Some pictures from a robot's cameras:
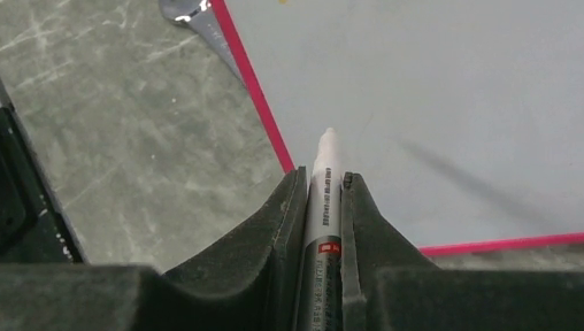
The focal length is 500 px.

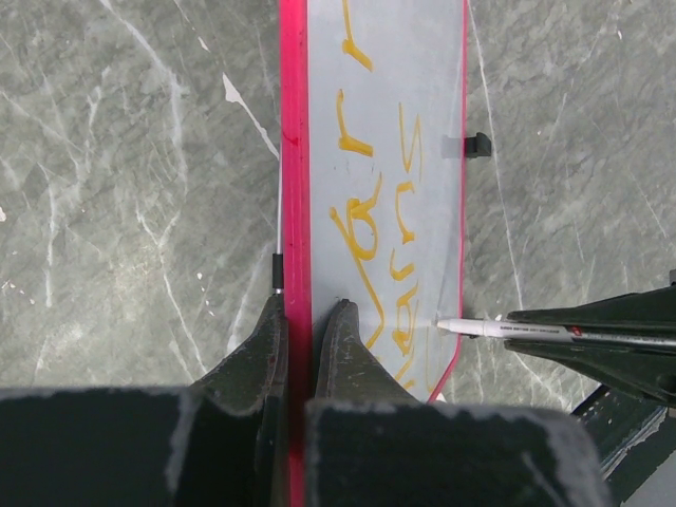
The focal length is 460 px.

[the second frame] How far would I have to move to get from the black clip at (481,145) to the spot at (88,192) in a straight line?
About 29.3cm

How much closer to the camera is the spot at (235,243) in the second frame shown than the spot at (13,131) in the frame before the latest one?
9.3cm

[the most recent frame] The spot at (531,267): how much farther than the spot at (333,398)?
About 34.7cm

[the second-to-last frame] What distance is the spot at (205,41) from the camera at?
About 38.6cm

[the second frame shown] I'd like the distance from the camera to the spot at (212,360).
About 34.4cm

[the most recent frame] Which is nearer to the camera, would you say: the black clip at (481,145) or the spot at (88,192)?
The spot at (88,192)

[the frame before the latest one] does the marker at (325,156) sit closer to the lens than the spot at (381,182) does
Yes

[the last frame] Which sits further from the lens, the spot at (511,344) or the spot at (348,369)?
The spot at (511,344)

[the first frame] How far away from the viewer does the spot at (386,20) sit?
About 19.7cm

